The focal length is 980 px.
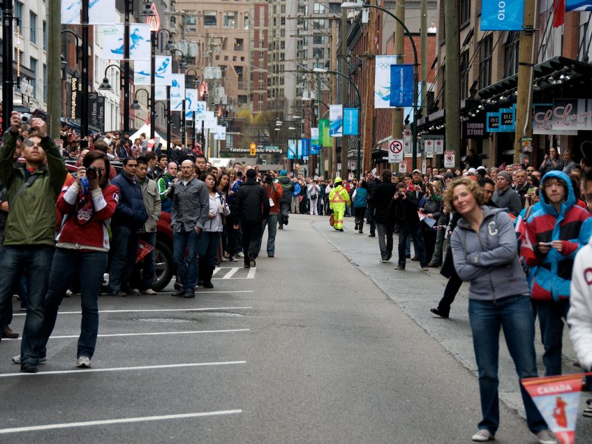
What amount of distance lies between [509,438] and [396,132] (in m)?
31.5

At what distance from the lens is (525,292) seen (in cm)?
664

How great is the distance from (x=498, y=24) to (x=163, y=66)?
65.1 feet

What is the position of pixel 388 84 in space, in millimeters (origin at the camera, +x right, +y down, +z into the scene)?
(3305, -4902, 35014)

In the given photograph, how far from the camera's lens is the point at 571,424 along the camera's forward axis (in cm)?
420

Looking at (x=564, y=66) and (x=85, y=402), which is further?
(x=564, y=66)

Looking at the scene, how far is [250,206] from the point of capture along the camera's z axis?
19.6 metres

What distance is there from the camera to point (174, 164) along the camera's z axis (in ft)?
55.5

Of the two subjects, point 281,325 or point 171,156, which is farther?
point 171,156

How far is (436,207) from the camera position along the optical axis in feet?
66.4

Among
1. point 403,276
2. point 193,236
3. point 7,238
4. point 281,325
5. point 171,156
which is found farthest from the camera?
point 171,156

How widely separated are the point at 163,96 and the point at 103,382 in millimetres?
33263

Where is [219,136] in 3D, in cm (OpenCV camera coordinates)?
(-614, -687, 7849)

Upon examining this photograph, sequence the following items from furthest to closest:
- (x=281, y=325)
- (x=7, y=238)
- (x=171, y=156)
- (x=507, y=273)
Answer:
1. (x=171, y=156)
2. (x=281, y=325)
3. (x=7, y=238)
4. (x=507, y=273)

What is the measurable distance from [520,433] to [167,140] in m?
38.1

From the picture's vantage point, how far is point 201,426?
21.9 ft

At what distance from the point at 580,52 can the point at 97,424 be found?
847 inches

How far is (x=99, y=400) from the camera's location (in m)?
7.46

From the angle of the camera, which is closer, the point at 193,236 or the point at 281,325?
the point at 281,325

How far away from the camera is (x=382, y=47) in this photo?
69710mm

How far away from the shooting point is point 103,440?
248 inches

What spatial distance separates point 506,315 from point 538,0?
2431 cm

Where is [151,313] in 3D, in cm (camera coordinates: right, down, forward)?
(-187, 119, 1261)
